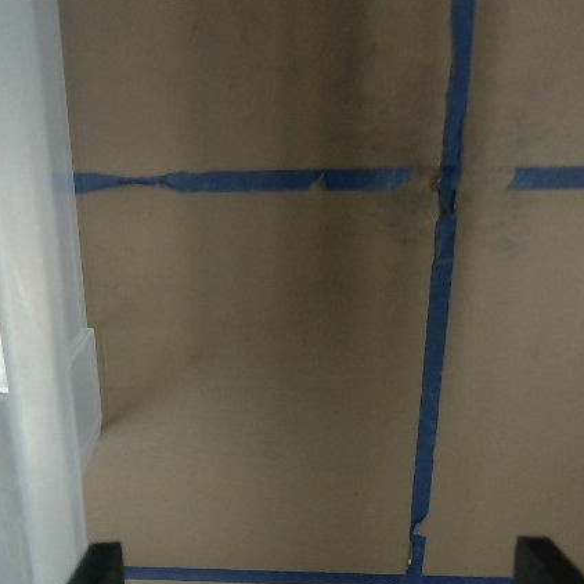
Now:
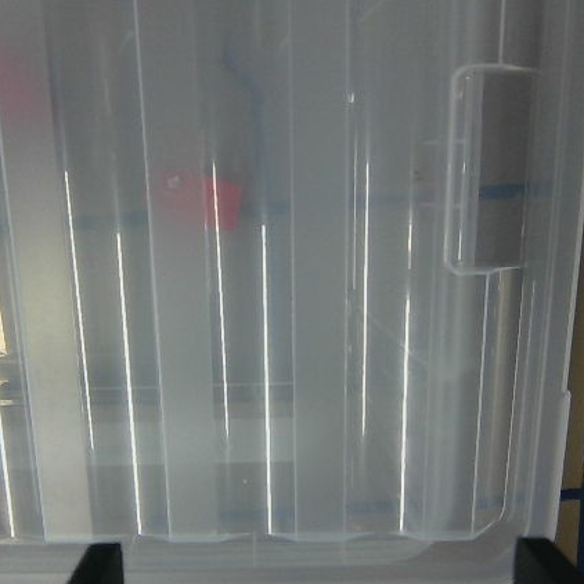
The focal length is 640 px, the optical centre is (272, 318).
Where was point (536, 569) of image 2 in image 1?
on the gripper
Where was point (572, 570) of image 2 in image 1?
on the gripper
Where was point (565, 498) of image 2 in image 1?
out of view
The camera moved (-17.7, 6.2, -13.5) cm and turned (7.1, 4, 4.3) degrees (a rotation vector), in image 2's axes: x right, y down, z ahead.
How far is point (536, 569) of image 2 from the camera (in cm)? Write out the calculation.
Match in image 1: it moves with the camera, so can't triangulate
Depth ≈ 13.2 cm
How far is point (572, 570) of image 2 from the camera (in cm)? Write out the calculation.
Match in image 1: it moves with the camera, so can't triangulate
Depth ≈ 12.8 cm
